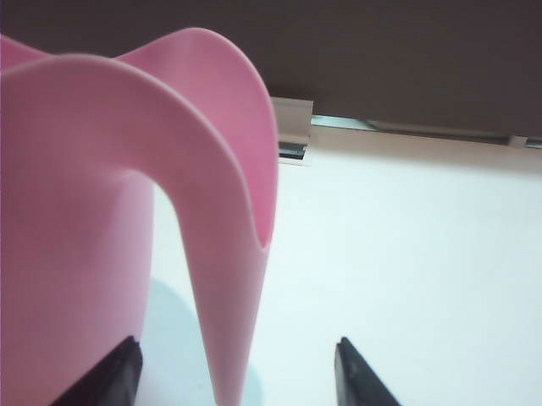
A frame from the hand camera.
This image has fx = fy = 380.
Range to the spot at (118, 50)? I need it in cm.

63.3

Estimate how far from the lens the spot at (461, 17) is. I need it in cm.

52.5

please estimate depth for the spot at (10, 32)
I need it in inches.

25.4

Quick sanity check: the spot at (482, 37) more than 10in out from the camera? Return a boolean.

true

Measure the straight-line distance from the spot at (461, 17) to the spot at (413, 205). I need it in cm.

28.1

